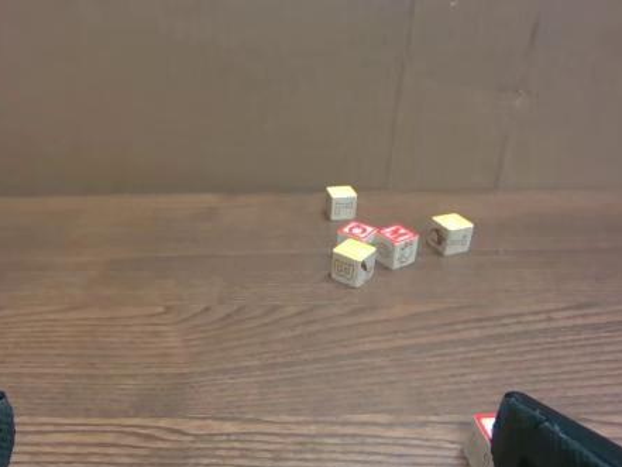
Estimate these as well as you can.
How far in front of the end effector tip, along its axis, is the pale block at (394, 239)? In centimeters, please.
Approximately 32.7 cm.
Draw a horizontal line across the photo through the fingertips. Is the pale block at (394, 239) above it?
Yes.
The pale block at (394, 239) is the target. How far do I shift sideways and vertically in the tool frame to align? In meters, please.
Right 0.139 m and down 0.106 m.
